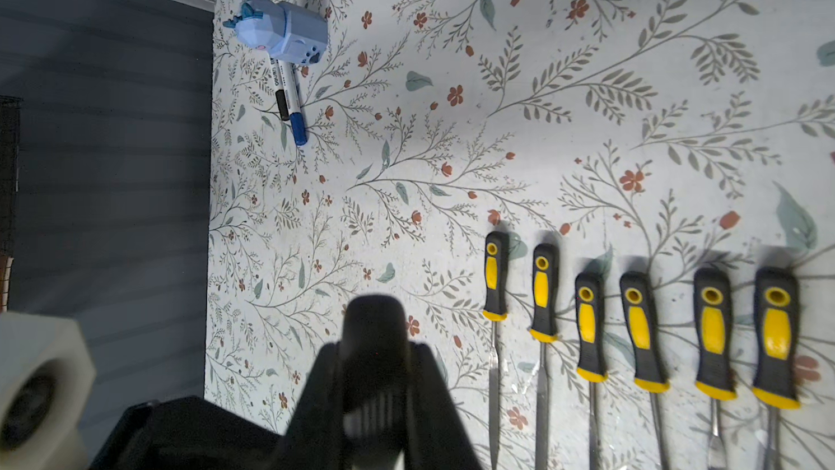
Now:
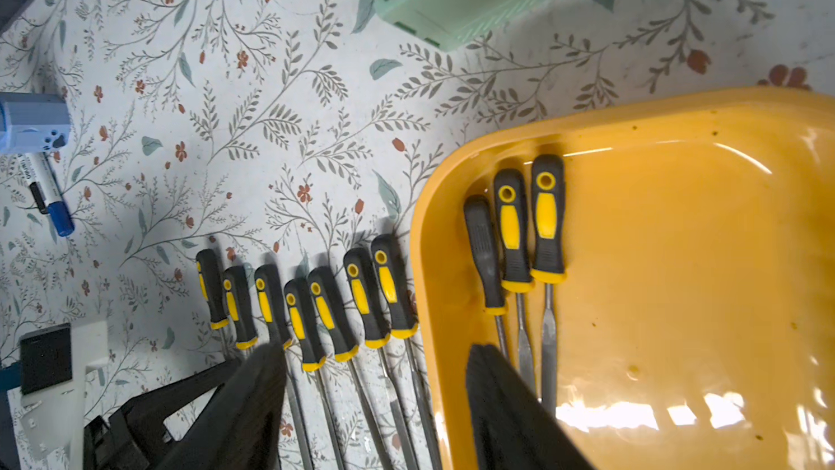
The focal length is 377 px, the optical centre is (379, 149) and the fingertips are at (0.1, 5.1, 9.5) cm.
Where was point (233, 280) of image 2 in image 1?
[500, 246]
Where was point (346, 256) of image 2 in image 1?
[703, 275]
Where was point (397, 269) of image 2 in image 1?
[794, 318]
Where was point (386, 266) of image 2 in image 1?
[784, 310]
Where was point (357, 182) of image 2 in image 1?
[736, 191]
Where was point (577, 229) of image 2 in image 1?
out of view
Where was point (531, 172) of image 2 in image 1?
out of view
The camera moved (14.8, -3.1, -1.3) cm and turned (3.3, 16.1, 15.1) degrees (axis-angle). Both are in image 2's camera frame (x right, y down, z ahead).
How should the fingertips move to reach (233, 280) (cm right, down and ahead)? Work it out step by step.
Match in image 1: (500, 246)
Lens distortion: small
With the camera's turn undone = (500, 246) rotated by (-3.3, -16.1, -15.1) degrees = (415, 243)
Disparity in x = 415 - 233 = 182 px
Pixels from centre = 415 - 379 = 36 px
Depth = (focal length * move right - pixels from centre * move ahead) / disparity = (377 * 14.8 - 36 * (-1.3)) / 182 = (5579.6 - (-46.8)) / 182 = 5626.4 / 182 = 30.9 cm
Right of the camera ~ -12.0 cm
Down from the camera ~ 10.1 cm
From the fingertips = (right, down, depth) - fingertips = (-12.0, 10.1, 30.9) - (0.1, 5.1, 9.5) = (-12.1, 5.0, 21.4) cm
Would the fingertips close on that exact spot? no
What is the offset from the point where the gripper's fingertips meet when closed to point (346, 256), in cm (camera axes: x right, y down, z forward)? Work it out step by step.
Match in image 1: (703, 275)
Lens distortion: small
With the camera's turn undone = (703, 275) rotated by (-3.3, -16.1, -15.1) degrees = (574, 212)
Disparity in x = 574 - 346 = 228 px
Pixels from centre = 574 - 379 = 195 px
Depth = (focal length * move right - pixels from centre * move ahead) / disparity = (377 * 14.8 - 195 * (-1.3)) / 228 = (5579.6 - (-253.5)) / 228 = 5833.1 / 228 = 25.6 cm
Right of the camera ~ -2.2 cm
Down from the camera ~ 6.8 cm
From the fingertips = (right, down, depth) - fingertips = (-2.2, 6.8, 25.6) - (0.1, 5.1, 9.5) = (-2.3, 1.7, 16.1) cm
Would the fingertips close on that exact spot? no
